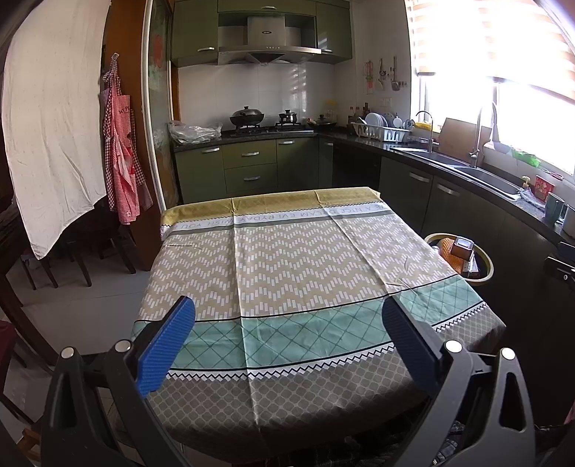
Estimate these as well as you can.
### Between point (325, 350) and point (332, 53), which is at greater depth?
Point (332, 53)

### How far away from the viewer does point (318, 365) sit? A rough figure will do.
0.24m

### Which of point (440, 270) or the red apron is the shorter distance from the camera? If something is missing from the image, reply 'NOT_FOUND'.
Point (440, 270)

### Which is at a greater distance from the camera, the patterned tablecloth at (290, 260) or point (319, 163)? If something is missing from the image, reply 'NOT_FOUND'.
Point (319, 163)

